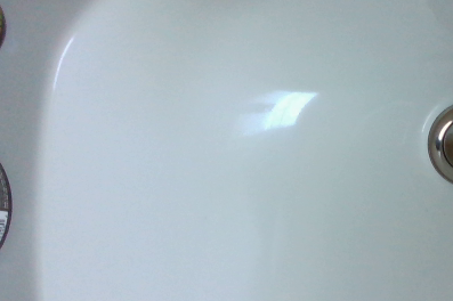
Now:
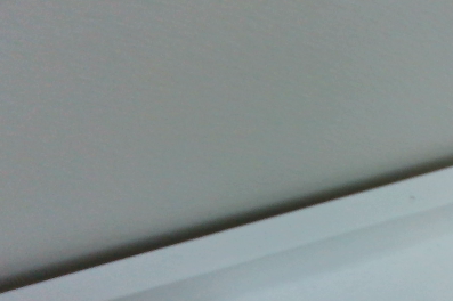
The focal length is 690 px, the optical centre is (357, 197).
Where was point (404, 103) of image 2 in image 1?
out of view
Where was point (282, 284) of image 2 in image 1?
out of view
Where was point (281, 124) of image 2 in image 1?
out of view
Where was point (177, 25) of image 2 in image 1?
out of view
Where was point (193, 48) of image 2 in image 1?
out of view
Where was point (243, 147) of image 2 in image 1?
out of view
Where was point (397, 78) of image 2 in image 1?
out of view
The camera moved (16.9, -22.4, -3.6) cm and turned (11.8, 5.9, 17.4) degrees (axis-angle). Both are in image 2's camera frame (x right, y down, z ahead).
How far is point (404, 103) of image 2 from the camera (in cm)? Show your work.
In image 1: out of view, so can't triangulate
Estimated depth: about 32.2 cm
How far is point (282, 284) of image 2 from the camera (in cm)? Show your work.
In image 1: out of view, so can't triangulate
Estimated depth: about 42.6 cm
